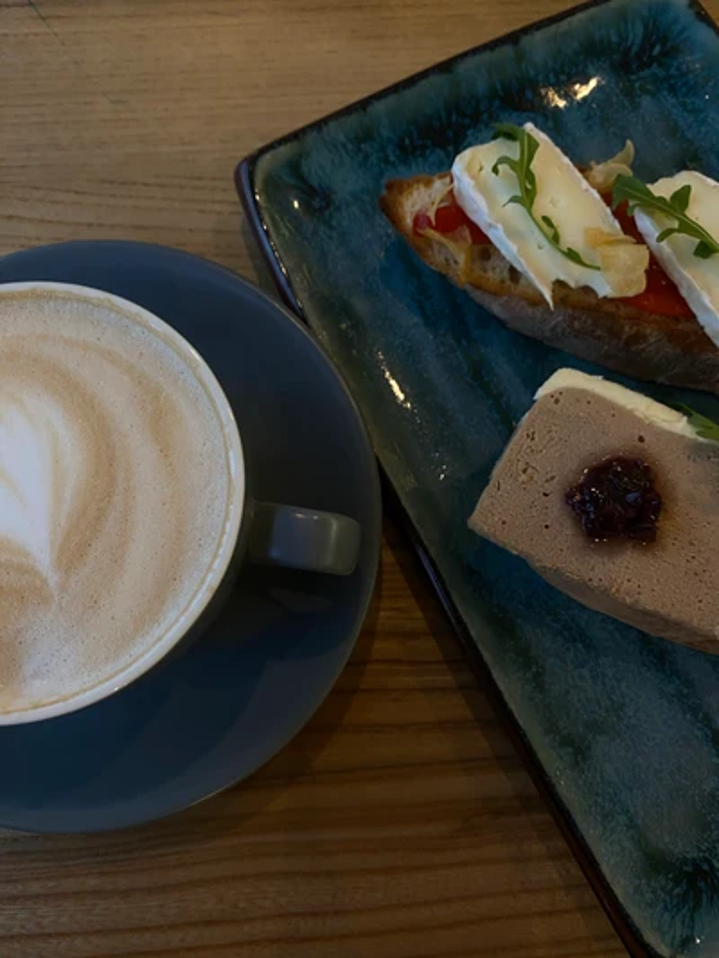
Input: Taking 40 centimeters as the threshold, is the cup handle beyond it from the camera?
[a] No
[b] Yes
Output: a
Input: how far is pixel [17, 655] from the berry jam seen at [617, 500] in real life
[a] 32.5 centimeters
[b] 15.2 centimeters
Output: b
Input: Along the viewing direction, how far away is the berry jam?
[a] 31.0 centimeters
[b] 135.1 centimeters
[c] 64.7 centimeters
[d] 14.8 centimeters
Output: a
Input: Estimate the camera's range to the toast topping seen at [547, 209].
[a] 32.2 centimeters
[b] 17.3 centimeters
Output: a
